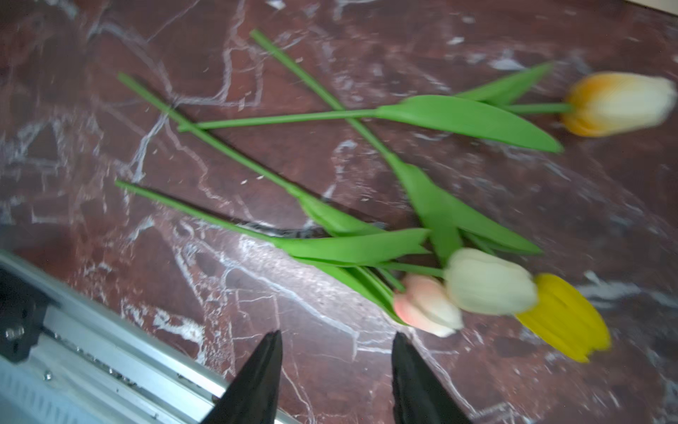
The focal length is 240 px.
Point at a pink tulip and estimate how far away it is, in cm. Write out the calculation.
Position in the image: (424, 308)
Edges: (405, 293), (462, 321)
Apparent span = sqrt((462 - 405)^2 + (321 - 293)^2) = 64 px
True span: about 4.2 cm
Depth = focal length * true span / apparent span = 240 * 4.2 / 64 = 15.8 cm
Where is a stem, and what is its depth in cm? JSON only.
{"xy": [368, 112], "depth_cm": 18.4}
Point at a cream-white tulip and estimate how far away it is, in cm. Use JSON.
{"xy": [491, 286], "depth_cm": 13.9}
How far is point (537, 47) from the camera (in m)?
0.165
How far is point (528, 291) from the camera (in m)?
0.137
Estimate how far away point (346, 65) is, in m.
0.187
